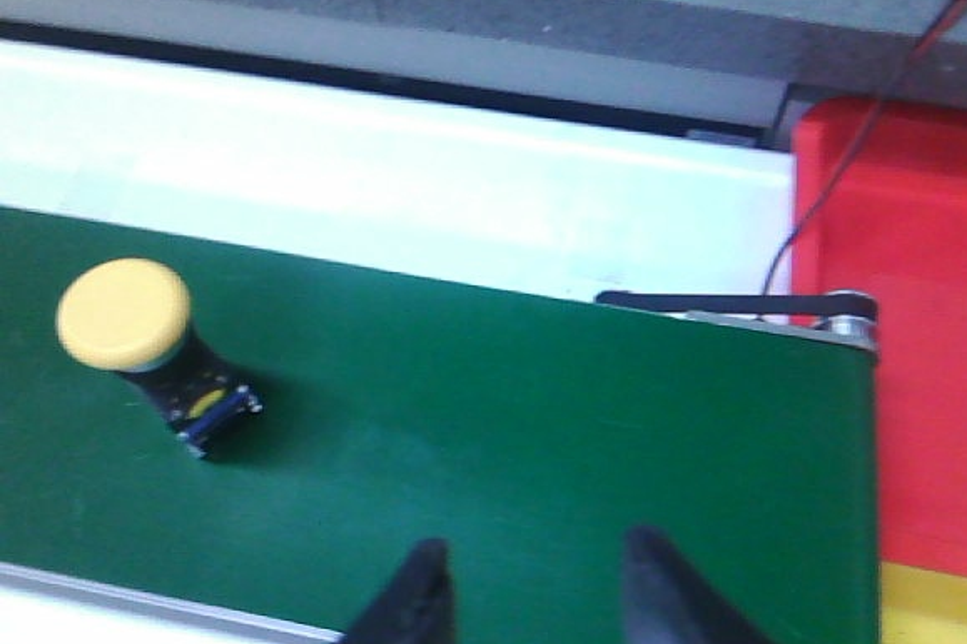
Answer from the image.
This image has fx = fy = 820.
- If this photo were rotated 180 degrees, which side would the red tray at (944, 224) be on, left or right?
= left
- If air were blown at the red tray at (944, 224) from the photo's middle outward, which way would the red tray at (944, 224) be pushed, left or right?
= right
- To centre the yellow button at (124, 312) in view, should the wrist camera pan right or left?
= left
